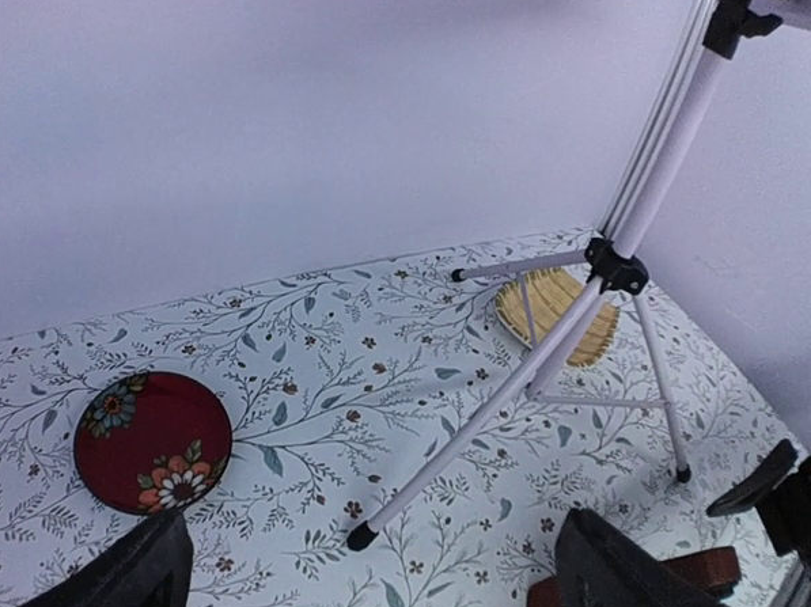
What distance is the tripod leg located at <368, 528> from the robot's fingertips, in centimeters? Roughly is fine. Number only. 30
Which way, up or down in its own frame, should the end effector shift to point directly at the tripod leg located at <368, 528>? down
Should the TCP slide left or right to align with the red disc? left
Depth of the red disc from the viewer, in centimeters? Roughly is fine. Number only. 41
